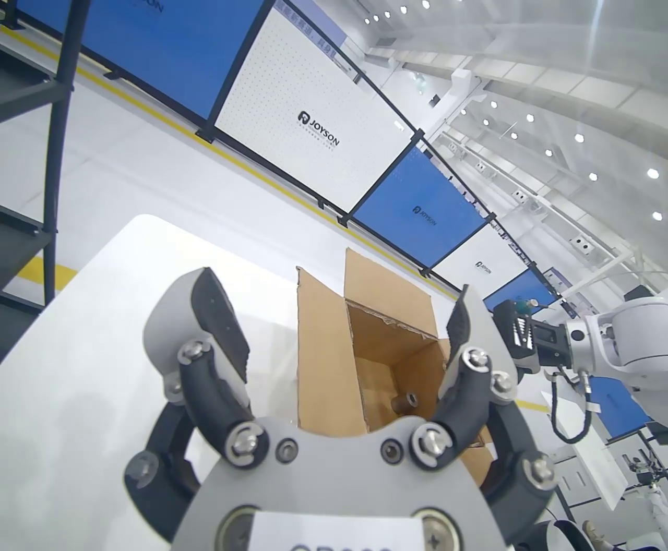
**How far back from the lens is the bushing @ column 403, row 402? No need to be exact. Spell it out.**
two feet

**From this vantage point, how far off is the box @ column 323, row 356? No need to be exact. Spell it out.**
one foot

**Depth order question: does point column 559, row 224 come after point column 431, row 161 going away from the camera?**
yes

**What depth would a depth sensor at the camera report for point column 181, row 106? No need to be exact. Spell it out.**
six feet

